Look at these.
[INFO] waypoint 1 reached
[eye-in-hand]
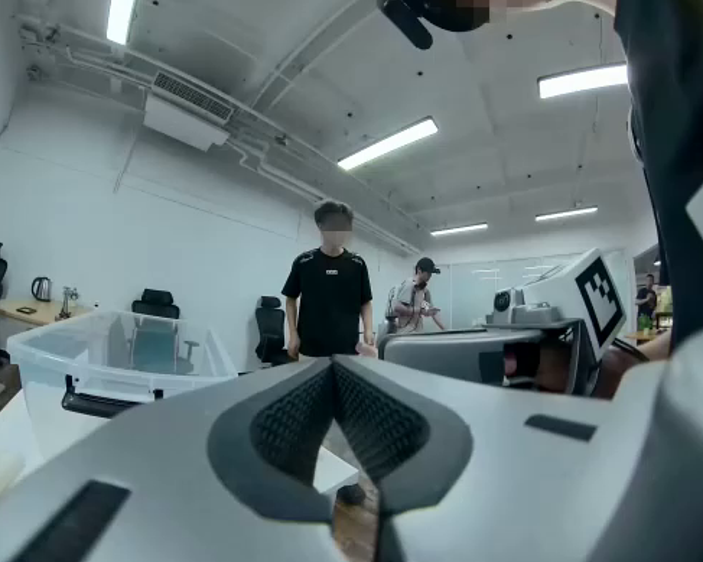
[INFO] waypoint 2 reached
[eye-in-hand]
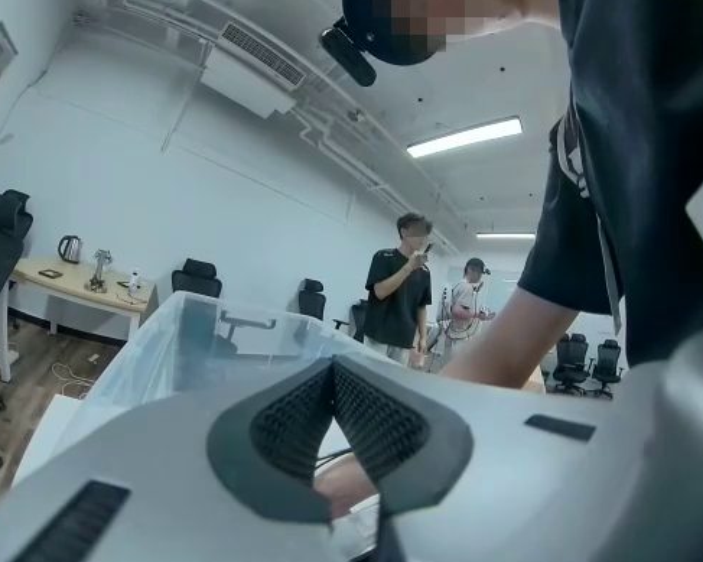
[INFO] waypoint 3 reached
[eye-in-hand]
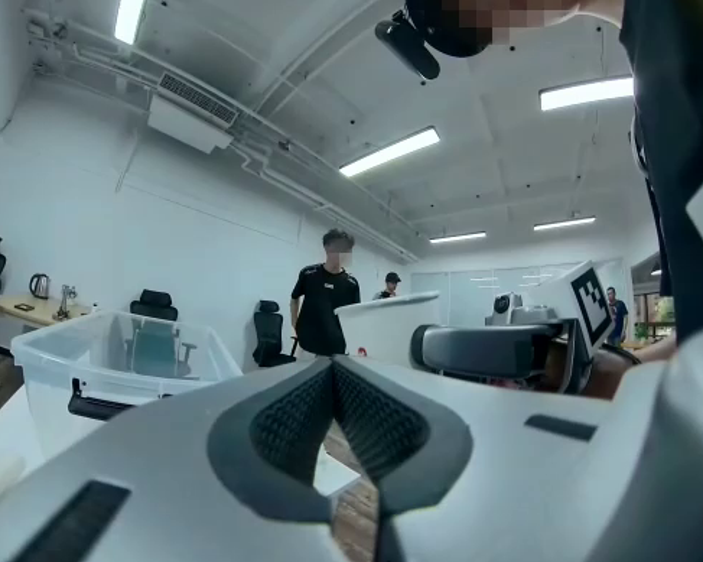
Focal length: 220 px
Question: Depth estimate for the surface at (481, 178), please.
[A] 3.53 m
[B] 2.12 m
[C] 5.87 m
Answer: [A]

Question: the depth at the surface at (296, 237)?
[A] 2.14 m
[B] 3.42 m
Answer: [B]

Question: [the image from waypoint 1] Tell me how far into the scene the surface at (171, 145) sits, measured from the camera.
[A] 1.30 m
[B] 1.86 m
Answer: [B]

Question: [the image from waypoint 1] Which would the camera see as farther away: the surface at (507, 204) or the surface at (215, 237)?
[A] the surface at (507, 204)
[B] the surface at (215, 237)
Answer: [A]

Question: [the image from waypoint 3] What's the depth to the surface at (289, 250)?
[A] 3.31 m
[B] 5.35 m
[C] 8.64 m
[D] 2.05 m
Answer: [A]

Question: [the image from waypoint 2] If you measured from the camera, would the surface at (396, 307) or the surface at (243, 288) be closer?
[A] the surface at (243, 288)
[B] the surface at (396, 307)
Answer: [B]

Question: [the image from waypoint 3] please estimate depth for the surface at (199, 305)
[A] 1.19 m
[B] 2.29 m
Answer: [B]

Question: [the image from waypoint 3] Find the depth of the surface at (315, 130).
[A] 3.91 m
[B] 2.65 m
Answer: [B]

